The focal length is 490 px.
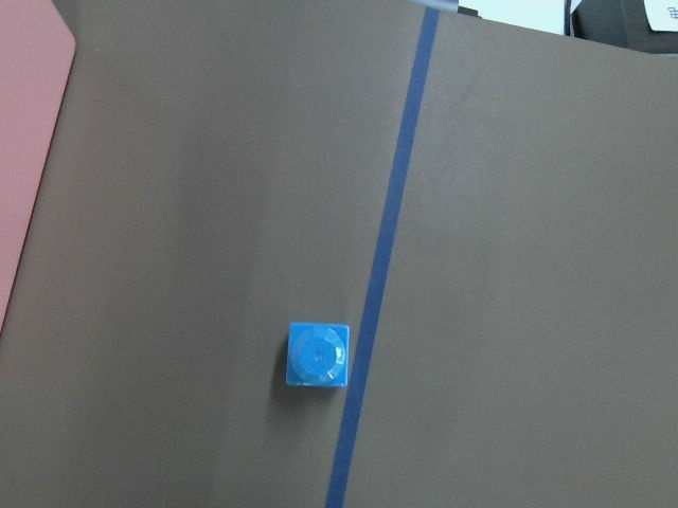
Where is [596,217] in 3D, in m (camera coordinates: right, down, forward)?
(0.163, -0.022, 0.311)

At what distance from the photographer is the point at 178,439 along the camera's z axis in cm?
27.8

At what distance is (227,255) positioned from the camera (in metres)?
0.30

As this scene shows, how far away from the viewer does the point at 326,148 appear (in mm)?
310

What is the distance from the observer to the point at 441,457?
28.3 cm

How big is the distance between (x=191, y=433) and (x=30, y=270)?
0.445 ft

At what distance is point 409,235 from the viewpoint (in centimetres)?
30.3

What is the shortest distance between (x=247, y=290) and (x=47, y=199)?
0.13m

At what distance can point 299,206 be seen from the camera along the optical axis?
30.3 centimetres

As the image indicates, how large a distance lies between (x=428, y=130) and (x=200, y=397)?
0.705 feet

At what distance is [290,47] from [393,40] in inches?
2.68

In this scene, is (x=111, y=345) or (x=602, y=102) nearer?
(x=111, y=345)

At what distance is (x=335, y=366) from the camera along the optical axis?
0.24 metres

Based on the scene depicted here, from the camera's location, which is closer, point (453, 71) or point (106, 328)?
point (106, 328)

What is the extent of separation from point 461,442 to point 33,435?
0.799 feet

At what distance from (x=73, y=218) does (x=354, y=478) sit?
0.23m

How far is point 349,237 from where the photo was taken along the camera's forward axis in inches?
11.87

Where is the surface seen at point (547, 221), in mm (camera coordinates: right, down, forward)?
(130, -19, 309)

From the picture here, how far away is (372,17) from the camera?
0.33 m

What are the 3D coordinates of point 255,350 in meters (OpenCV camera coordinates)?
(-0.050, 0.058, 0.288)

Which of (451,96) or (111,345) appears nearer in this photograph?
(111,345)
